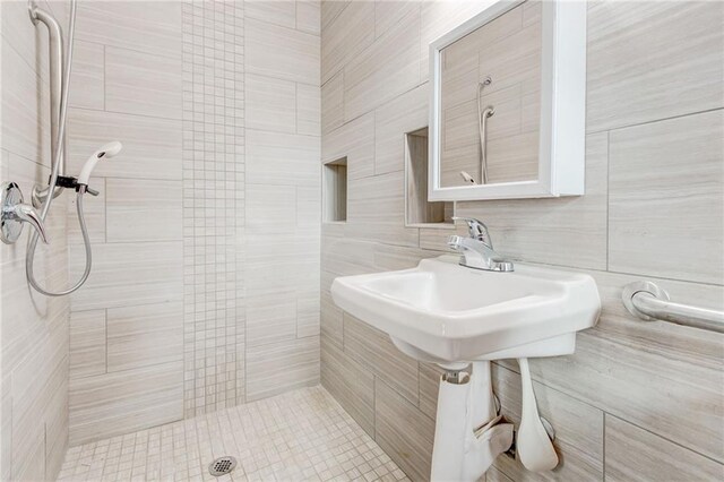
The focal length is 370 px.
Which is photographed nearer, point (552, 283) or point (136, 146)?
point (552, 283)

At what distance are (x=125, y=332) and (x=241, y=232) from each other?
733 millimetres

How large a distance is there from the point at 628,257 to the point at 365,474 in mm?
1317

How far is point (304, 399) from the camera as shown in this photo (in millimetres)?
2125

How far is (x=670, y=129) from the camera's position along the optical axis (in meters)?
0.72

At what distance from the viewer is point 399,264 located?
1556 mm

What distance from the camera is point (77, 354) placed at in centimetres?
171

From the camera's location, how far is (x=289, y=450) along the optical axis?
5.49ft

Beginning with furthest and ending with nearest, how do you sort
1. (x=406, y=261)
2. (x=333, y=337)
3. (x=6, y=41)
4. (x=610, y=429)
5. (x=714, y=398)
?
(x=333, y=337), (x=406, y=261), (x=6, y=41), (x=610, y=429), (x=714, y=398)

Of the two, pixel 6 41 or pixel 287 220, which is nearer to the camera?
pixel 6 41

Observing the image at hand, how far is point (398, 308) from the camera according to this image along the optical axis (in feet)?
2.54

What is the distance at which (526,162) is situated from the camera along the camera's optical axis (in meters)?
0.96

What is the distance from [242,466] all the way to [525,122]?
1.69 meters

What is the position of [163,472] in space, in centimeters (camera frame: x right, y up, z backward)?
(-83, -96, -154)

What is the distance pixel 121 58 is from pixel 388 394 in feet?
6.54

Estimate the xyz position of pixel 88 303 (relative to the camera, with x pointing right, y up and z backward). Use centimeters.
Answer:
(-127, -29, -172)

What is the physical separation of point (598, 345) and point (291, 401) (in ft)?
5.63

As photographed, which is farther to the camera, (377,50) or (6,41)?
(377,50)

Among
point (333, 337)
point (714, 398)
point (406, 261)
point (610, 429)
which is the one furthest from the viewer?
point (333, 337)

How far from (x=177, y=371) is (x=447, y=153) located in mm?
1724

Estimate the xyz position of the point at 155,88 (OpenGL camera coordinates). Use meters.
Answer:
(-1.02, 0.75, -1.82)

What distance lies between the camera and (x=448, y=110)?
120 centimetres

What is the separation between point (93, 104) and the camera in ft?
5.59
